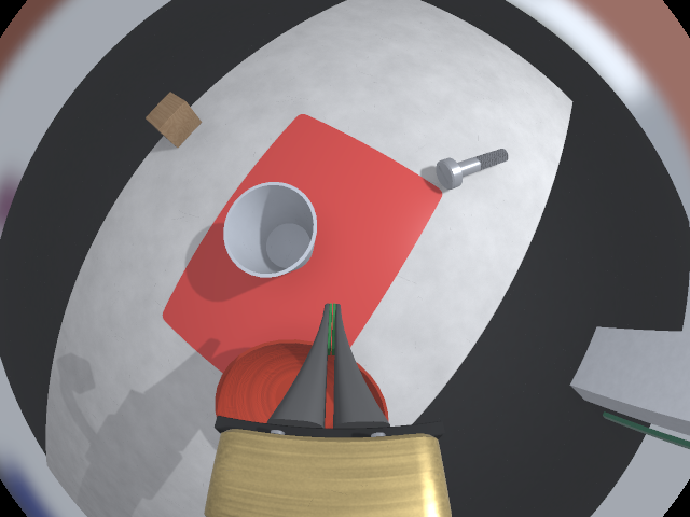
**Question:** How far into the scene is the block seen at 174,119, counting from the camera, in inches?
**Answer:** 10.4in.

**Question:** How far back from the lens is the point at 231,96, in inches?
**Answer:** 12.6in.

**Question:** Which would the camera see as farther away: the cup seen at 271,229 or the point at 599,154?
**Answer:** The point at 599,154.

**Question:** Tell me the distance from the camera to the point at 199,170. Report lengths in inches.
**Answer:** 11.9in.

